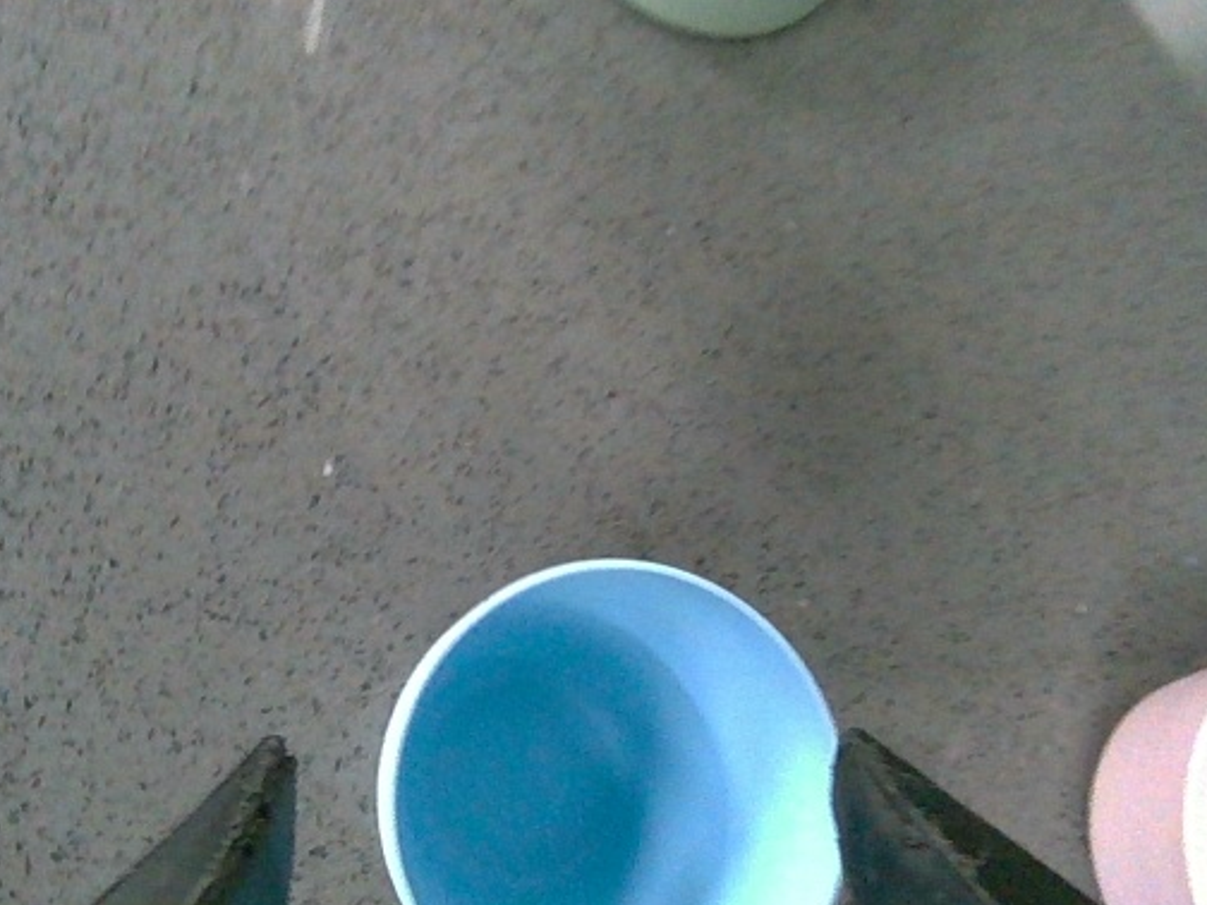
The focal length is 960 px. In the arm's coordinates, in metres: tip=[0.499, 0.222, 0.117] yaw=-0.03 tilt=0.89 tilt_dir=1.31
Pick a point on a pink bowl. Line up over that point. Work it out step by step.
Pink bowl: at (1172, 798)
Spot straight below the gripper: (354, 819)
Error right in the picture ≈ 0.198 m
Error up in the picture ≈ 0.008 m
Picture right, in the arm's axes = (cos(yaw), sin(yaw)) = (cos(-0.03), sin(-0.03)) = (1.000, -0.030)
Picture up, in the arm's axes = (-sin(yaw), cos(yaw)) = (0.030, 1.000)
Move = error right * picture right + error up * picture up = 0.198 * (1.000, -0.030) + 0.008 * (0.030, 1.000) = (0.198, 0.002) m
Target = tip + move = (0.499, 0.222) + (0.198, 0.002) = (0.697, 0.224) m
Length of the move = sqrt(0.198^2 + 0.002^2) = 0.198 m
Lined up before moving (within 0.02 m)? 0.198 >= 0.02, so no
